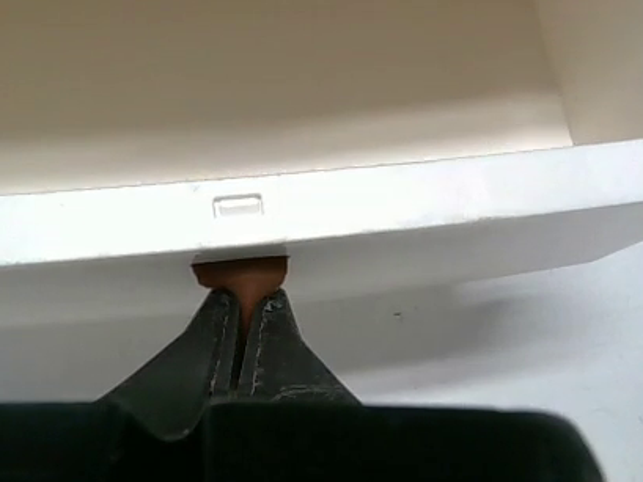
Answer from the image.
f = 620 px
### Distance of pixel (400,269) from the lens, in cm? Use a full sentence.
The range from the camera to pixel (400,269) is 17.1 cm.

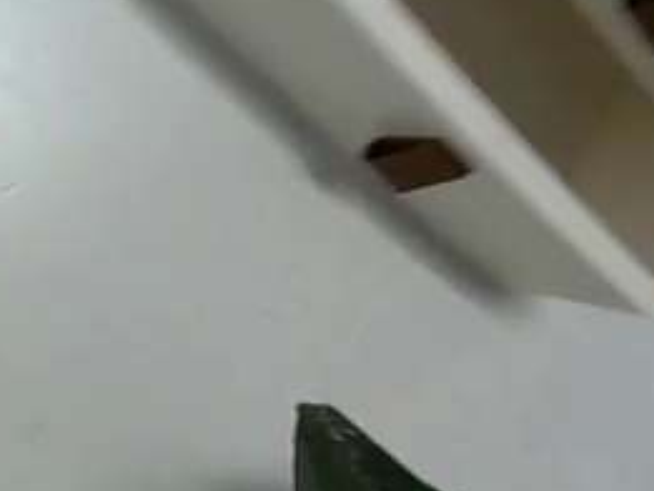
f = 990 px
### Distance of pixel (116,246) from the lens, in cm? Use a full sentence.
The range from the camera to pixel (116,246) is 34.4 cm.

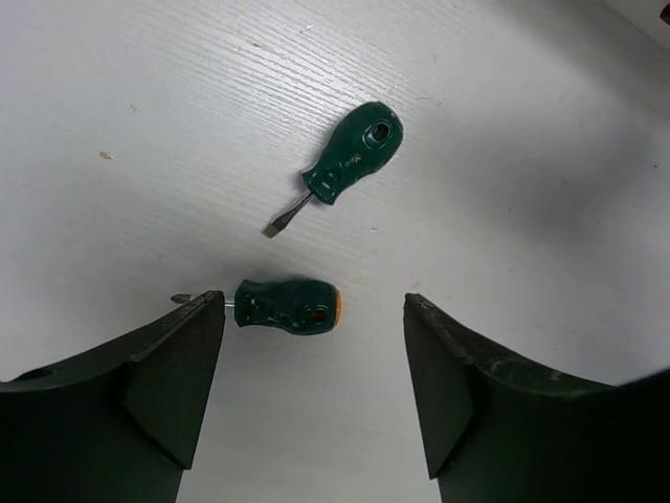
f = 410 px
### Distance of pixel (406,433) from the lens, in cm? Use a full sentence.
The range from the camera to pixel (406,433) is 29.7 cm.

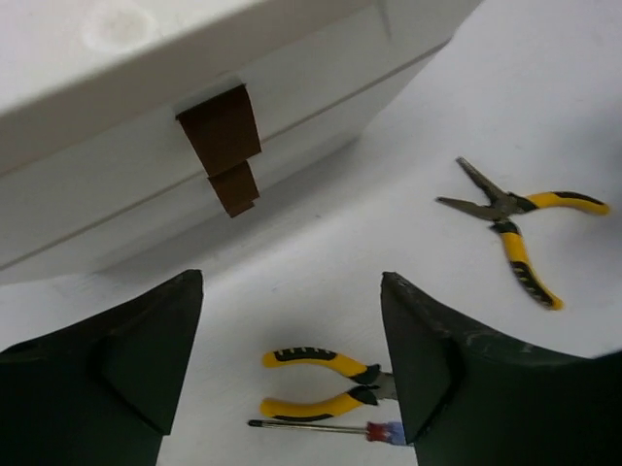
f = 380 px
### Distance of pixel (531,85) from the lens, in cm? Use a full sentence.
The range from the camera to pixel (531,85) is 35.7 cm.

